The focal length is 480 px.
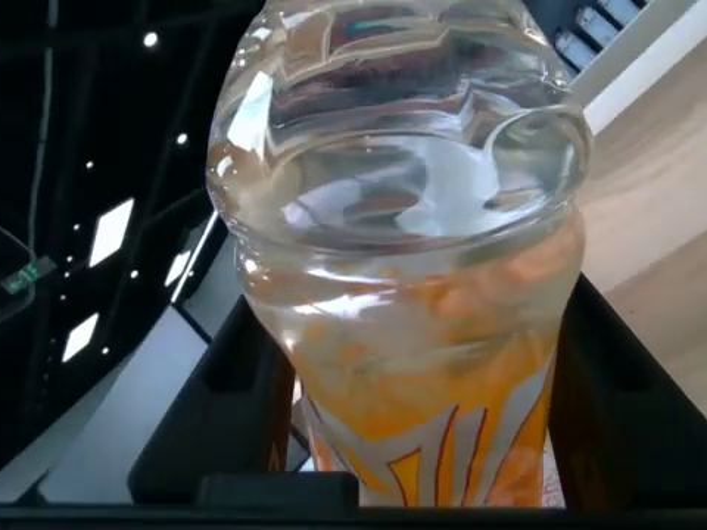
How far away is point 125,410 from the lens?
0.774 m

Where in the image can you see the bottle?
(408, 295)

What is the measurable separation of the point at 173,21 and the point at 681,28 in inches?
136.89

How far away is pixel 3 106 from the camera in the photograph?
8.563 ft

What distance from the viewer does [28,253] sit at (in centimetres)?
341.9

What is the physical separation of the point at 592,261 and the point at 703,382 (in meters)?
0.186

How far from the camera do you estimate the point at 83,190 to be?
3459 mm

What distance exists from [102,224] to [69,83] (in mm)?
1288

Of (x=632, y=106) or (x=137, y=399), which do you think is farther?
(x=137, y=399)

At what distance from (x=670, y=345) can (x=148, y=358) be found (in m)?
0.662

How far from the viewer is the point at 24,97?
2669mm

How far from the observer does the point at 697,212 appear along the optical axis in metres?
0.416

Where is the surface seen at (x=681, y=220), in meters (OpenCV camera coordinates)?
(0.299, -0.041, 0.426)

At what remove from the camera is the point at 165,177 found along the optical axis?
4.113 m

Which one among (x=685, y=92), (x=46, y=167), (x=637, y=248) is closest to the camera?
(x=685, y=92)

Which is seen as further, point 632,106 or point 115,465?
point 115,465

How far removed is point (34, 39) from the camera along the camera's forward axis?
8.278 ft

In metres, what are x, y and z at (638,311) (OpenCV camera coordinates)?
(0.262, 0.043, 0.431)
